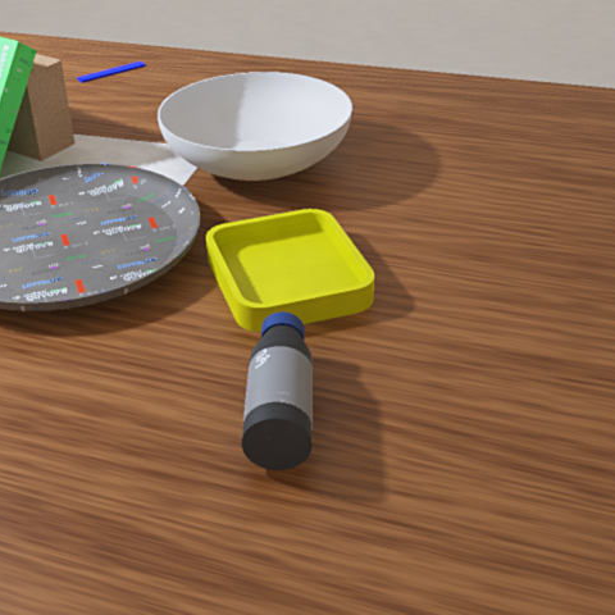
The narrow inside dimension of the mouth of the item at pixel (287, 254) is 3.9 inches.
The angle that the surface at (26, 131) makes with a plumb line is 0°.
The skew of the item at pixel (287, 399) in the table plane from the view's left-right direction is 89°.
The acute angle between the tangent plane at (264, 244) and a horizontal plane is 1°.
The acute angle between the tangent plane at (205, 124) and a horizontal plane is 39°.
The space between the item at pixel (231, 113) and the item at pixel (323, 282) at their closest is 2.2 inches.
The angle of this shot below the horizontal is 35°.
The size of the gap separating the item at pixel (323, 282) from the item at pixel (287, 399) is 1.0 inches.
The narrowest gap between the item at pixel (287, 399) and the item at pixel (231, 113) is 8.4 inches.
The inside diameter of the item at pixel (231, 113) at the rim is 7.1 inches.
